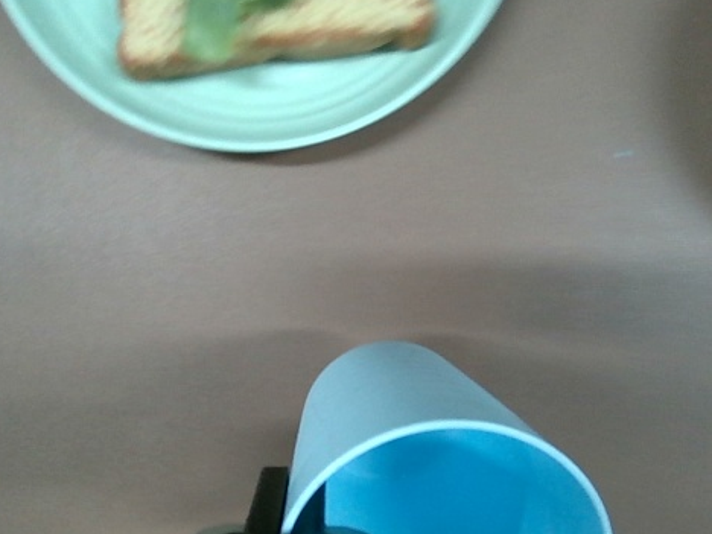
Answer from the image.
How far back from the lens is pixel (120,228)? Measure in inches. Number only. 9.4
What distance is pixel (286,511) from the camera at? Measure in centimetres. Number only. 12.5
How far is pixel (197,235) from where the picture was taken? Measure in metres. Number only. 0.240
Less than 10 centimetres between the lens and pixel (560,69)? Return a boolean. false
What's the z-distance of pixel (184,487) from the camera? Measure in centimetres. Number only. 24.4
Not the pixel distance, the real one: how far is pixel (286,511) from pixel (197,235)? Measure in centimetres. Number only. 14.2
